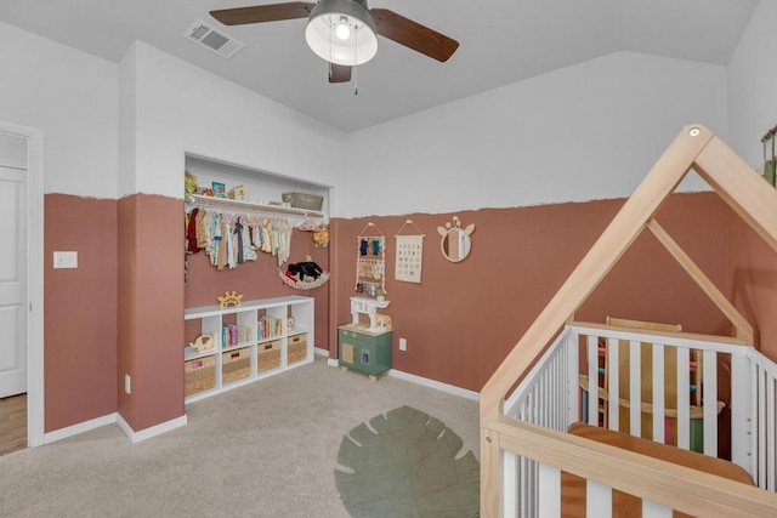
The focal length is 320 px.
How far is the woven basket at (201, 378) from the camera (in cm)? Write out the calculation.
Endpoints: (214, 355), (186, 397)
True size ≈ 43.3 cm
Apparent size = √((214 - 186)² + (397 - 355)²) = 50 px
Depth = focal length × true size / apparent size = 320 × 43.3 / 50 = 277.1 cm
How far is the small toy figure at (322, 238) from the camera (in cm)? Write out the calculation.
Endpoints: (322, 225), (322, 248)
True size ≈ 26.4 cm
Apparent size = 248 - 225 = 23 px
Depth = focal length × true size / apparent size = 320 × 26.4 / 23 = 367.3 cm
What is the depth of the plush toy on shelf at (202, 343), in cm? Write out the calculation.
Endpoints: (189, 346), (215, 340)
True size ≈ 24.3 cm
Apparent size = √((215 - 189)² + (346 - 340)²) = 27 px
Depth = focal length × true size / apparent size = 320 × 24.3 / 27 = 288.0 cm
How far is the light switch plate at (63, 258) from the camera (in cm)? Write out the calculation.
Endpoints: (52, 260), (77, 260)
True size ≈ 17.1 cm
Apparent size = 77 - 52 = 25 px
Depth = focal length × true size / apparent size = 320 × 17.1 / 25 = 218.9 cm
